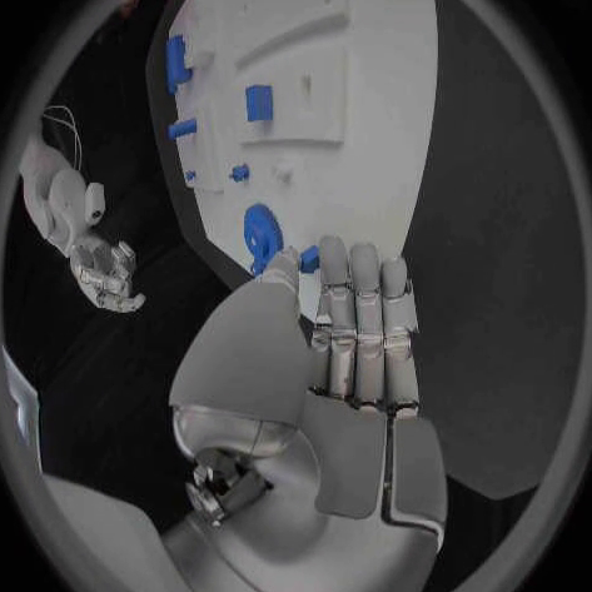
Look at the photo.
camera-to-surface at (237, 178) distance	15.6 centimetres.
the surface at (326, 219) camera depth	13.0 centimetres.
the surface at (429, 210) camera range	7.8 centimetres.
